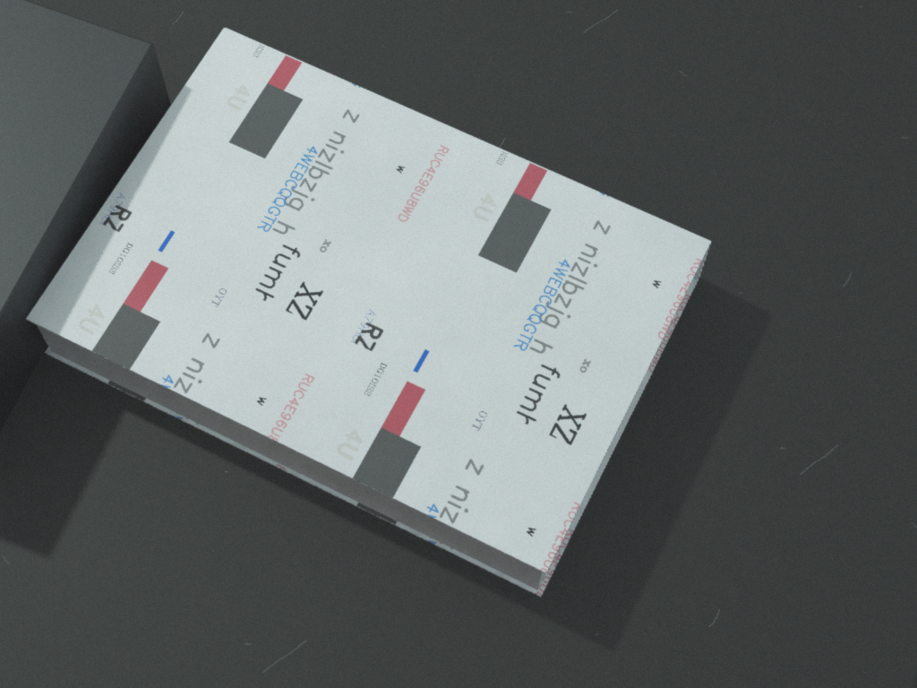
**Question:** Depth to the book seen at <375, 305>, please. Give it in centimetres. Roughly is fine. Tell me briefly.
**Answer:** Depth: 61 cm.

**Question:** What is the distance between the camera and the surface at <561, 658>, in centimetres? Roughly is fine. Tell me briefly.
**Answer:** It's 59 cm away.

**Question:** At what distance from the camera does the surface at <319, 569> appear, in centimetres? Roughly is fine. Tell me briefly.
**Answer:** Close to 60 cm.

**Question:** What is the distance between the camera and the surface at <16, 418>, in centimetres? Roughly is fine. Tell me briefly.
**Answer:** Its depth is about 62 cm.

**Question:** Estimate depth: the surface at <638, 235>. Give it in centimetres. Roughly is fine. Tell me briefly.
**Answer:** About 62 cm from the camera.

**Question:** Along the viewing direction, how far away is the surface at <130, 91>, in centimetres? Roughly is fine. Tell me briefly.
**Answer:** Close to 63 cm.

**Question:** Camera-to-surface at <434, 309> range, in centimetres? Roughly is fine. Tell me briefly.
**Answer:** Around 61 cm.

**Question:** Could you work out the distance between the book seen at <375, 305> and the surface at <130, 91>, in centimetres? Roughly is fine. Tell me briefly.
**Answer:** 13 cm

